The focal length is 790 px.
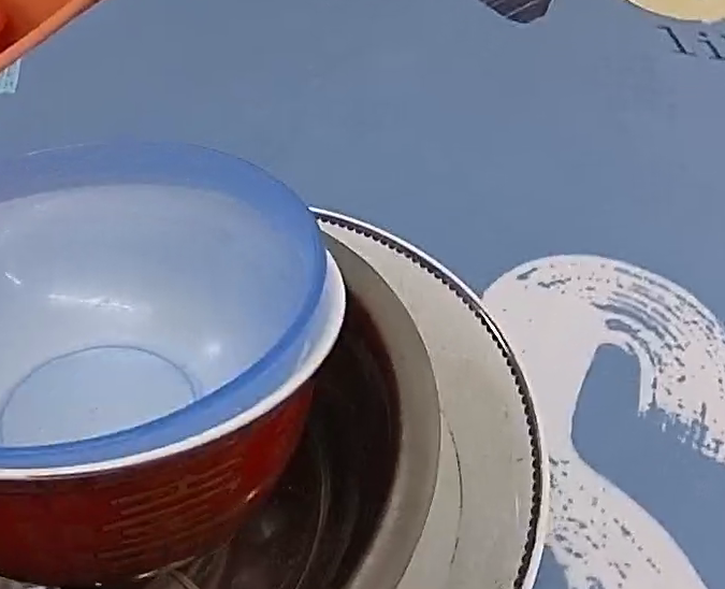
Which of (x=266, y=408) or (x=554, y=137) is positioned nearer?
(x=266, y=408)

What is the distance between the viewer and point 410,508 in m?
0.121

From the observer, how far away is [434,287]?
20.8cm

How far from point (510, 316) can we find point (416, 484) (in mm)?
151

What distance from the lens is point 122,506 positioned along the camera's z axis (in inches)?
3.97

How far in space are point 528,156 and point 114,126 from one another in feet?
0.600

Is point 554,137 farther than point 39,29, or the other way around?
point 39,29

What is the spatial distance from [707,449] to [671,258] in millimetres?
85

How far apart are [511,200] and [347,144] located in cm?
7.3

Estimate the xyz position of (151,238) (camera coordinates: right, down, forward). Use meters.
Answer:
(-0.040, -0.011, 0.150)

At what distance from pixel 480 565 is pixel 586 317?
141mm

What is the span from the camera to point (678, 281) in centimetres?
28.2

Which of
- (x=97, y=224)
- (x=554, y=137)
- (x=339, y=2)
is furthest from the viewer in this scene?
(x=339, y=2)

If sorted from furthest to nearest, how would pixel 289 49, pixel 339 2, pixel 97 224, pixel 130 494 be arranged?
pixel 339 2, pixel 289 49, pixel 97 224, pixel 130 494

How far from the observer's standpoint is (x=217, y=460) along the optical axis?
0.349ft

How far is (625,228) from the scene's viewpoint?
0.985ft

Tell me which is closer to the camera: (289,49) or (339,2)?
(289,49)

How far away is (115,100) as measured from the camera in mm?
366

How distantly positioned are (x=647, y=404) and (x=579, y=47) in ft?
0.758

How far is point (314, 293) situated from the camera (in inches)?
5.05

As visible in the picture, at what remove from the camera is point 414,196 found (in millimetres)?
310

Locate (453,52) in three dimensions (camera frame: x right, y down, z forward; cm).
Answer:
(4.9, -12.2, 39.2)

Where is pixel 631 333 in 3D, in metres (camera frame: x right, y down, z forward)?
(0.092, 0.011, 0.262)
